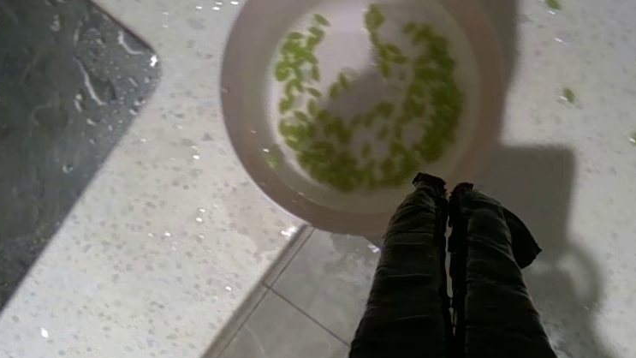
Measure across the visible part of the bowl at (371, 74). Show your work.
True span ≈ 13.5 cm
Endpoints: (236, 153), (484, 10)
Span in pixels = √((484 − 236)² + (153 − 10)²) = 286 px
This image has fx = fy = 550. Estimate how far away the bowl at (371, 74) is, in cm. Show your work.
Depth = focal length × true span ÷ span in pixels = 550 × 13.5 ÷ 286 = 26.0 cm
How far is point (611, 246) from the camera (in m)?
0.303
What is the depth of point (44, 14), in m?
0.281
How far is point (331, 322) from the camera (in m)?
0.312
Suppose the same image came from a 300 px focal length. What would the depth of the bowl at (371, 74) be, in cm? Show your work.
Depth = focal length × true span ÷ span in pixels = 300 × 13.5 ÷ 286 = 14.2 cm
